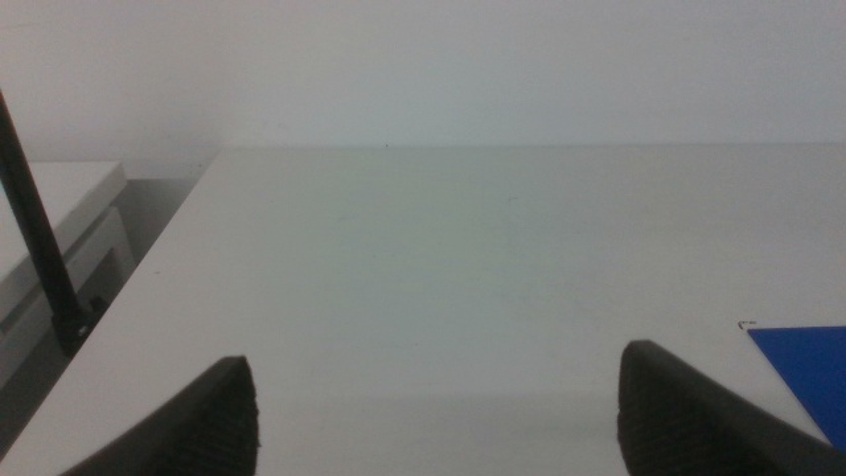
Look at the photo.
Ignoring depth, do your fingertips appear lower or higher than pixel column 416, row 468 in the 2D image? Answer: higher
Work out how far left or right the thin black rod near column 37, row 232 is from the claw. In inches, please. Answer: left: 10.1 in
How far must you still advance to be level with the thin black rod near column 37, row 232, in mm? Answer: 272 mm
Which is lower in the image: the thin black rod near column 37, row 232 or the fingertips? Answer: the fingertips
